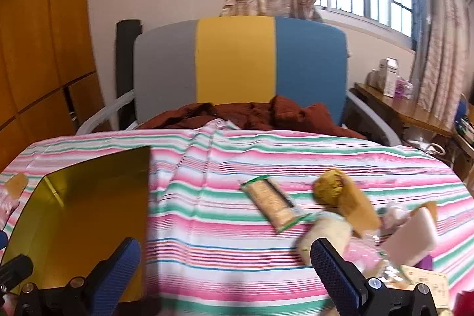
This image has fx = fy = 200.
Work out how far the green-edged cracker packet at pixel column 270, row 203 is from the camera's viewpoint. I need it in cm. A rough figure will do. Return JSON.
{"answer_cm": 28}
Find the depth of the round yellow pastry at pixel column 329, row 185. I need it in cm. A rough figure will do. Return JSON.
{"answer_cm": 28}
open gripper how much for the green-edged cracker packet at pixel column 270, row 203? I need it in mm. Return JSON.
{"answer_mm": 47}
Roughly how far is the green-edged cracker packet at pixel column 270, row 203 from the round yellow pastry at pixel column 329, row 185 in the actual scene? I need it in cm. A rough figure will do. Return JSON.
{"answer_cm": 10}
